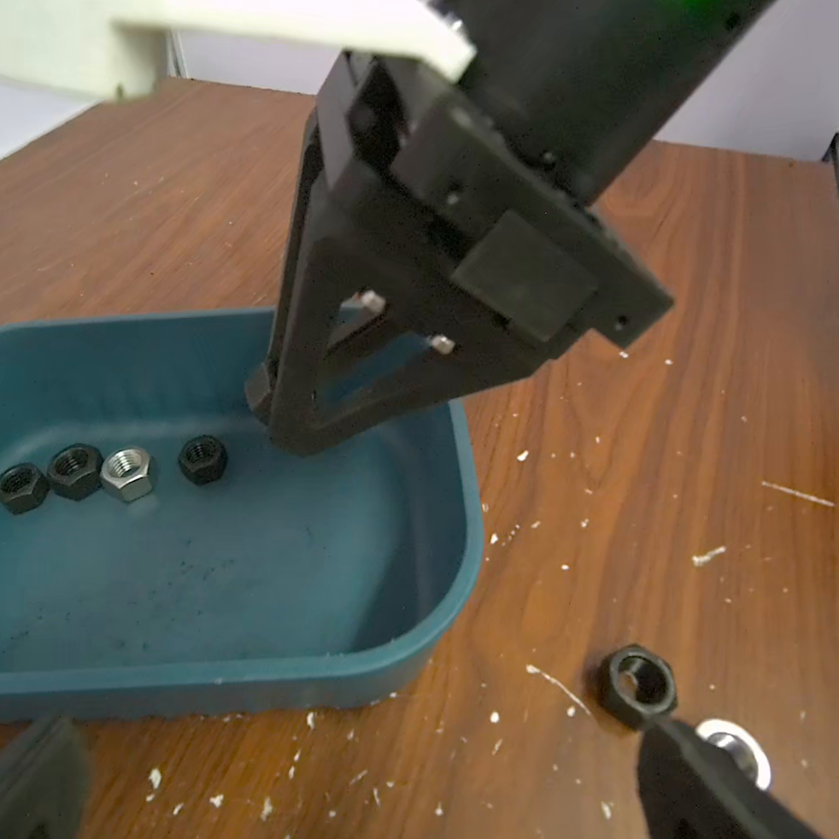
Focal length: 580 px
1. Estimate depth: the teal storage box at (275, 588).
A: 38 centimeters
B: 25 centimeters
B: 25 centimeters
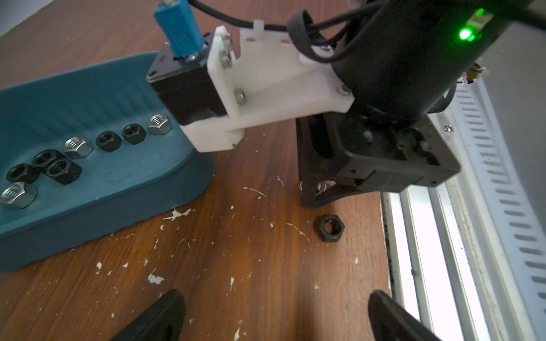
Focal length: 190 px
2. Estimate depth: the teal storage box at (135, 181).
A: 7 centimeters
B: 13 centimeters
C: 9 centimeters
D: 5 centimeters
B: 13 centimeters
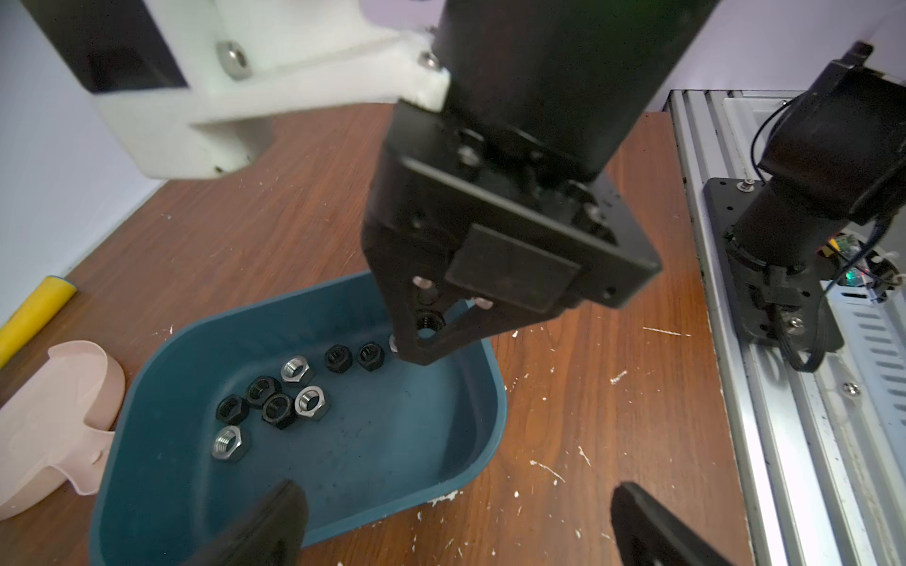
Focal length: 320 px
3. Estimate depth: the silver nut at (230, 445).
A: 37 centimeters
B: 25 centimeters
B: 25 centimeters
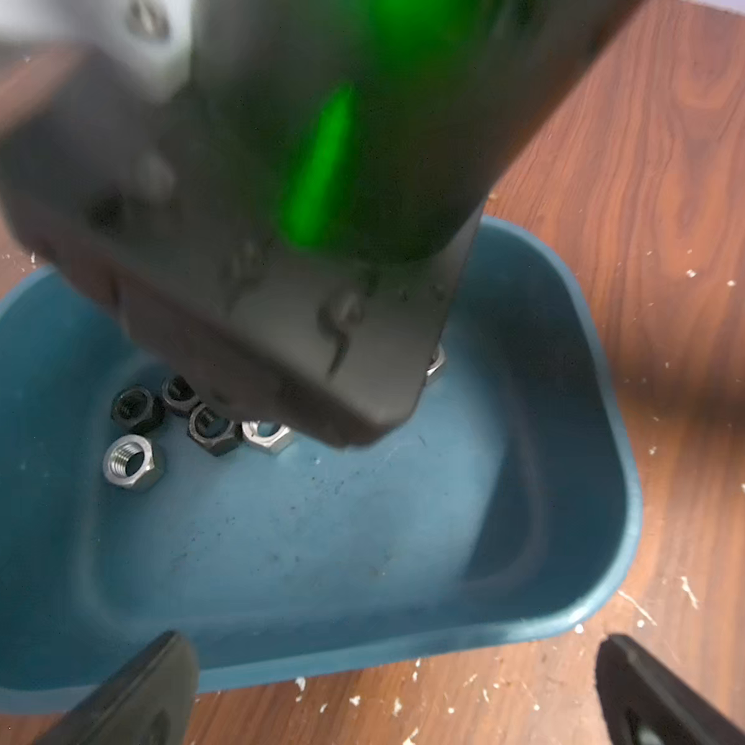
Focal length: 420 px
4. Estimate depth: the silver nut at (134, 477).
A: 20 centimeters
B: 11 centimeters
A: 20 centimeters
